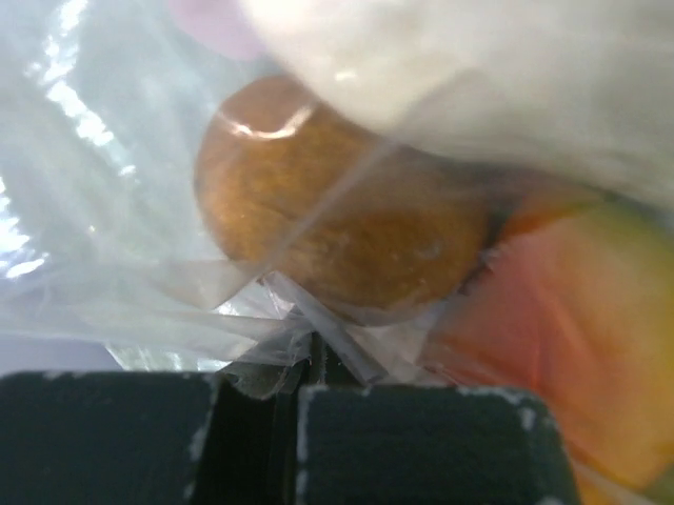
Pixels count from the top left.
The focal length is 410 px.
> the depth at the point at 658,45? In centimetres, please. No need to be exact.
9 cm
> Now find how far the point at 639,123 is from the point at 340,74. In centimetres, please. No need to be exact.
8 cm
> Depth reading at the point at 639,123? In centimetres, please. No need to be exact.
10 cm
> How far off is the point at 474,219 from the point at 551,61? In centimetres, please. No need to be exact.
5 cm
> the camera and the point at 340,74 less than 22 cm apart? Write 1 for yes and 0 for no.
1
